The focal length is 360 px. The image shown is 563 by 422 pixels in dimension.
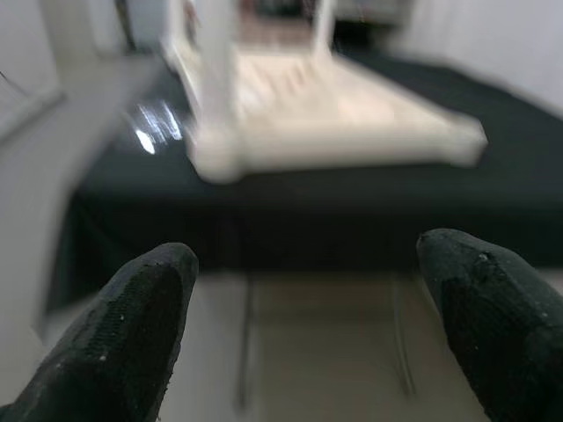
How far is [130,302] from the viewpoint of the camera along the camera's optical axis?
0.068 meters

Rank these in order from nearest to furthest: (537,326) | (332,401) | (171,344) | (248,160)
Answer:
(537,326)
(171,344)
(248,160)
(332,401)

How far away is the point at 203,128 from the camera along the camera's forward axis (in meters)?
0.309

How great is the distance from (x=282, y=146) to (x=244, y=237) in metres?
0.102

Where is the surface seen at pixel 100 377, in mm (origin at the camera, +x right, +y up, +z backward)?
(-29, -27, -57)

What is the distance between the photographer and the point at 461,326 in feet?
0.251

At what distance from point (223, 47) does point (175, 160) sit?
0.153m

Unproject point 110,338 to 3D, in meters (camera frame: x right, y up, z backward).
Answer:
(-0.029, -0.022, -0.061)

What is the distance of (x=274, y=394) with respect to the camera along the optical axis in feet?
2.910

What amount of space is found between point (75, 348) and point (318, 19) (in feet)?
2.825

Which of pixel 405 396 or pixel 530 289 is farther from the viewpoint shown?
pixel 405 396

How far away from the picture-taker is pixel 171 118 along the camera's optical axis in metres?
0.493

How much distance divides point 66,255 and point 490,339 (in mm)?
412

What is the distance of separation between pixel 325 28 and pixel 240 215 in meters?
0.612

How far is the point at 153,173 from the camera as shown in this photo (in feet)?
1.161

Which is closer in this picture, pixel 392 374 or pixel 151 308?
pixel 151 308

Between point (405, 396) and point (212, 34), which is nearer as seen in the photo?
point (212, 34)

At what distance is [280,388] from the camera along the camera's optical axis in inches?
35.46

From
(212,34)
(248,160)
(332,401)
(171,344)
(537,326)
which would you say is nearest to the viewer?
(537,326)

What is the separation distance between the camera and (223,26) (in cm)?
25.6

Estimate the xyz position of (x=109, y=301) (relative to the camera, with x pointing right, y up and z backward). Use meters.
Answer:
(-0.033, -0.017, -0.068)

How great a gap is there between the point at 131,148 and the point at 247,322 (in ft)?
2.036

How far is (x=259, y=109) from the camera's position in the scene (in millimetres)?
488
